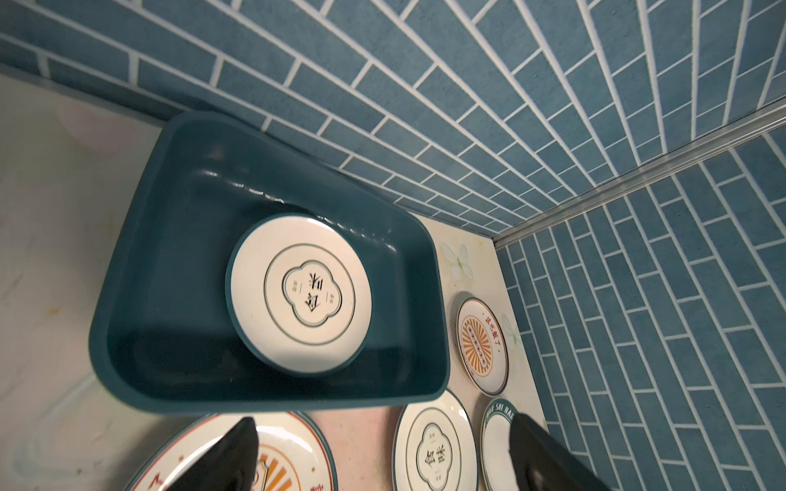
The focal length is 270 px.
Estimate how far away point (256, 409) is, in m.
0.21
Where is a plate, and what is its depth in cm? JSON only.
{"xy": [435, 454], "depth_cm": 40.5}
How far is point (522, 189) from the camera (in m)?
0.62
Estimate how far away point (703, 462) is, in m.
0.53
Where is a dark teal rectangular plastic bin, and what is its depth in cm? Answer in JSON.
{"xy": [173, 360], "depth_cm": 24.0}
